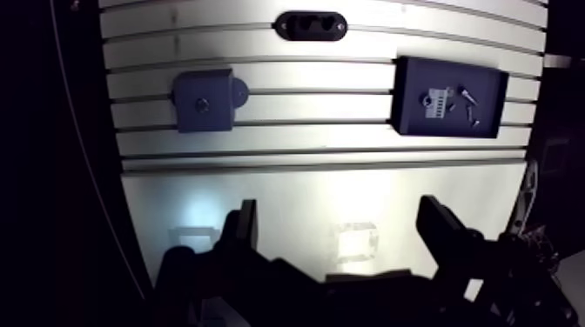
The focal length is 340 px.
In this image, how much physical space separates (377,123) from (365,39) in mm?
139

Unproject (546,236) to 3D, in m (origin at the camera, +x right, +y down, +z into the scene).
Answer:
(1.963, 0.516, 1.842)

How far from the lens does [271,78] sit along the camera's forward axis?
19.24 inches

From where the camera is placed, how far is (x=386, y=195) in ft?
1.882

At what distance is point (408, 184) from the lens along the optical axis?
56.8 centimetres

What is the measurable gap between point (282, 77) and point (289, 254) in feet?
1.091

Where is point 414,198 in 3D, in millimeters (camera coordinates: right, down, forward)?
(249, 59, 580)

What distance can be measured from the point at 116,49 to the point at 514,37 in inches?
26.75

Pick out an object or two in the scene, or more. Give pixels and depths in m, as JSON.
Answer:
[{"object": "slim silver bolt", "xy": [467, 94], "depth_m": 0.490}, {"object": "dark tray", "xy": [410, 117], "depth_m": 0.518}, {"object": "blue block", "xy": [205, 99], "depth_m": 0.426}]

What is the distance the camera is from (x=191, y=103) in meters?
0.426

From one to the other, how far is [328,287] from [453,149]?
558 mm

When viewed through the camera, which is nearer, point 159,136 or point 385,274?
point 159,136

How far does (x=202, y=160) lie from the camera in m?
0.541

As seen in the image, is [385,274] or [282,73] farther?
[385,274]

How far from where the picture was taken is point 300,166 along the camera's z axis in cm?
55.3

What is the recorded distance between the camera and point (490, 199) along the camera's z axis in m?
0.594

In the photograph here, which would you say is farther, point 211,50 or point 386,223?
point 386,223

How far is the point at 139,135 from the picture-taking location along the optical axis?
0.514m
